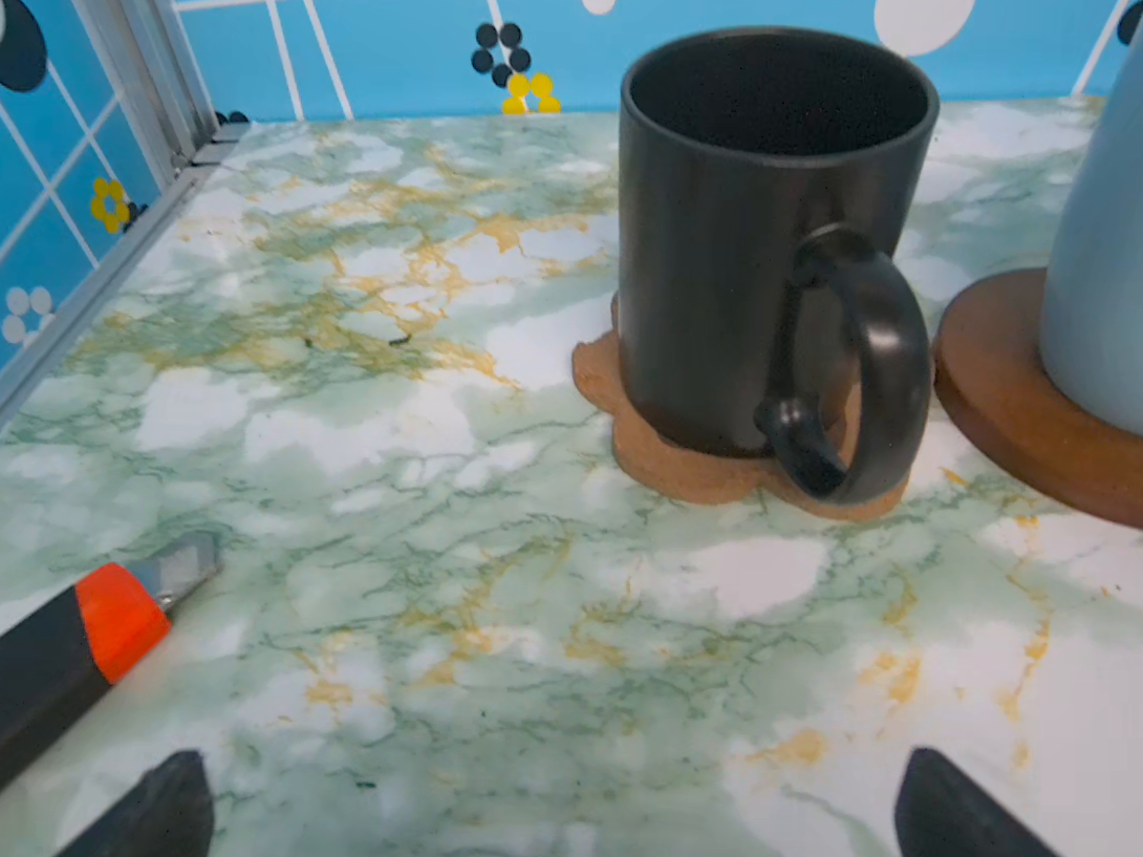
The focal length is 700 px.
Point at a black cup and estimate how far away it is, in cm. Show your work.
Pixel: (717, 262)
Opposite edges: (620, 259), (894, 266)
Size in the image = √((894 - 620)² + (266 - 259)²) = 274 px
Real size ≈ 7.3 cm
Distance = focal length × real size / size in the image = 700 × 7.3 / 274 = 18.6 cm
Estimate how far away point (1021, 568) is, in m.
0.201
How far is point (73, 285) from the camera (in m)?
0.416
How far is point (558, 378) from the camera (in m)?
0.268
